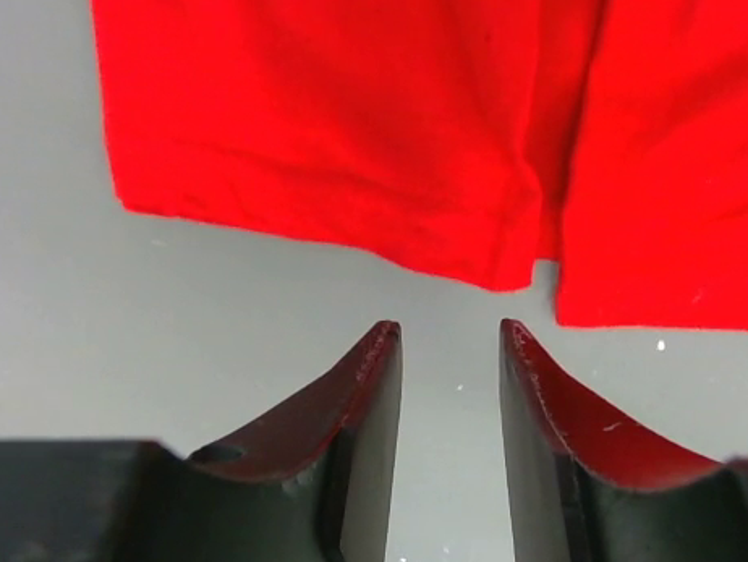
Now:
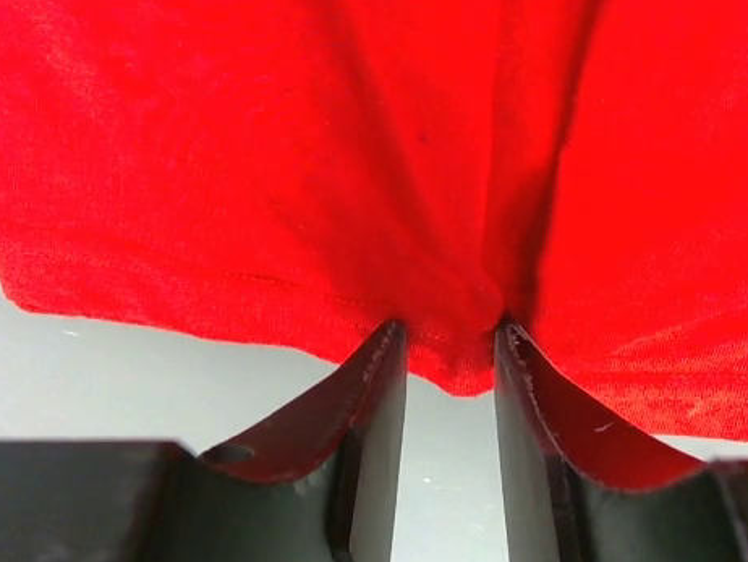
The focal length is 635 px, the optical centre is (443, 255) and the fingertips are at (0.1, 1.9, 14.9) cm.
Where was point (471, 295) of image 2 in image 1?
[515, 188]
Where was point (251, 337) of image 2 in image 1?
[324, 236]
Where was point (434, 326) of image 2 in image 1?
[478, 225]
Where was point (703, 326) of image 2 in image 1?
[704, 215]
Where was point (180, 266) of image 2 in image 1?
[267, 166]
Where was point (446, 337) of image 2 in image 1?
[490, 234]
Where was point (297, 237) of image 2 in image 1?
[369, 138]
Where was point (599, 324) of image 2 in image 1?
[621, 215]
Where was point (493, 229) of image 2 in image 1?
[535, 125]
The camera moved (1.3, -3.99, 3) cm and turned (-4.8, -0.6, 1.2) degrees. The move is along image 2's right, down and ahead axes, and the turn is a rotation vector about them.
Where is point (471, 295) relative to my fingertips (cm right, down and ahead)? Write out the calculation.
In image 1: (515, 188)
Lens distortion: small
Corrected for the turn = (515, 188) rotated by (4.8, 0.6, -1.2) degrees = (521, 132)
Disparity in y = 132 − 295 = -163 px
Pixels from centre = 132 − 255 = -123 px
Depth = (focal length × move down − pixels from centre × move ahead) ÷ disparity = (635 × (-3.99) − (-123) × 3) ÷ (-163) = (-2533.65 − (-369)) ÷ (-163) = -2164.65 ÷ (-163) = 13.3 cm
Right of the camera = (x − centre x) × depth ÷ focal length = (471 − 443) × 13.3 ÷ 635 = 0.6 cm
Down from the camera = (y − centre y) × depth ÷ focal length = (295 − 255) × 13.3 ÷ 635 = 0.8 cm
From the fingertips = (right, down, depth) − fingertips = (0.6, 0.8, 13.3) − (0.1, 1.9, 14.9) = (0.5, -1.1, -1.6) cm
Would closing now pinch that exact spot? no
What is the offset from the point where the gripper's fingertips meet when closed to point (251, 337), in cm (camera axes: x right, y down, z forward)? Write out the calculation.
In image 1: (324, 236)
Lens distortion: small
Corrected for the turn = (324, 236) rotated by (4.8, 0.6, -1.2) degrees = (329, 185)
Disparity in y = 185 − 337 = -152 px
Pixels from centre = 185 − 255 = -70 px
Depth = (focal length × move down − pixels from centre × move ahead) ÷ disparity = (635 × (-3.99) − (-70) × 3) ÷ (-152) = (-2533.65 − (-210)) ÷ (-152) = -2323.65 ÷ (-152) = 15.3 cm
Right of the camera = (x − centre x) × depth ÷ focal length = (251 − 443) × 15.3 ÷ 635 = -4.6 cm
Down from the camera = (y − centre y) × depth ÷ focal length = (337 − 255) × 15.3 ÷ 635 = 2.0 cm
From the fingertips = (right, down, depth) − fingertips = (-4.6, 2.0, 15.3) − (0.1, 1.9, 14.9) = (-4.7, 0.1, 0.4) cm
Would closing now pinch that exact spot? maybe
